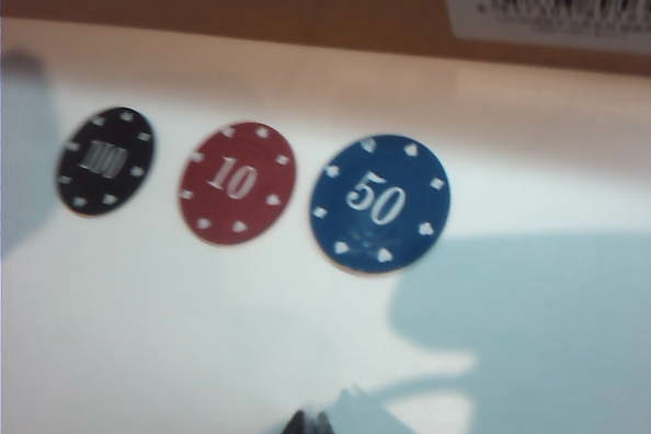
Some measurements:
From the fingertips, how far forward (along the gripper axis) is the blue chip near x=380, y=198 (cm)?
About 5.3 centimetres.
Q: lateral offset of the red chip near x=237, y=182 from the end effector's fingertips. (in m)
I'd say 0.028 metres to the left.
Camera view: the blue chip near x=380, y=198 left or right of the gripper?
right
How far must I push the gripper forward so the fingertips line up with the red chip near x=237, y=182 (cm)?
The red chip near x=237, y=182: 6.8 centimetres.
